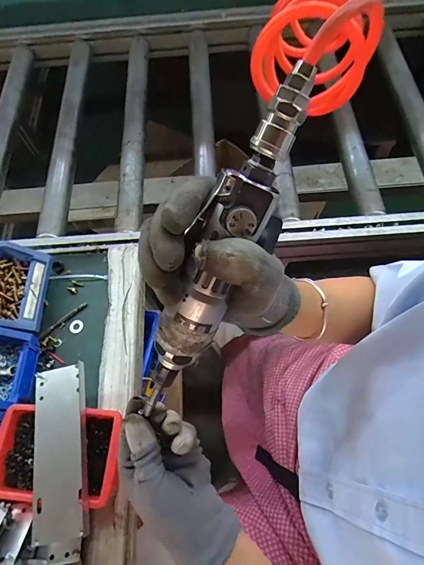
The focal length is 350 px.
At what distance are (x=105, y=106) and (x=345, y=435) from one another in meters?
1.42

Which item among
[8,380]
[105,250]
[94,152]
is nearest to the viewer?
[8,380]

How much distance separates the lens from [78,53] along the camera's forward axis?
0.86 meters

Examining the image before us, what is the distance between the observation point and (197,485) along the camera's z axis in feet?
1.01

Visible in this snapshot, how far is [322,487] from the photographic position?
331mm

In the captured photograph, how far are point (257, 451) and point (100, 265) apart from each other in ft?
1.44

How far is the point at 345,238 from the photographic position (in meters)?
0.59

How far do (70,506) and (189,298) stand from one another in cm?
29.7

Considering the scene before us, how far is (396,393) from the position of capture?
0.866 feet

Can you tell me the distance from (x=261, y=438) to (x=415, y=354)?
0.47m

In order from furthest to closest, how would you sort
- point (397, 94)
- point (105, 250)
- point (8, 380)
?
1. point (397, 94)
2. point (105, 250)
3. point (8, 380)

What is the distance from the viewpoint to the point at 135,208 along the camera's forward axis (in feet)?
2.17

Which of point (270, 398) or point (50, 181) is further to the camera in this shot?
point (50, 181)

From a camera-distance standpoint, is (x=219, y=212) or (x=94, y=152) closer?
(x=219, y=212)

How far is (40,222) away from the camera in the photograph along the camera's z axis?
687 mm

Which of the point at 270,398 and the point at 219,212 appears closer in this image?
the point at 219,212

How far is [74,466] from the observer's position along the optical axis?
1.272ft

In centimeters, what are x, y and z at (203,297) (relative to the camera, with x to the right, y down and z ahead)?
(-0.6, 1.0, 23.1)

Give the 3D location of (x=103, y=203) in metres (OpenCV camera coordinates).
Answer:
(-0.297, -0.216, 0.948)

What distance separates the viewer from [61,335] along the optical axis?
20.29 inches

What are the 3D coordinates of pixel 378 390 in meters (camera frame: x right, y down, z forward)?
(0.136, 0.088, 0.283)

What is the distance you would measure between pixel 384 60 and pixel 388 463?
3.306 feet

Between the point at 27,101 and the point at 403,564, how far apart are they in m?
2.09
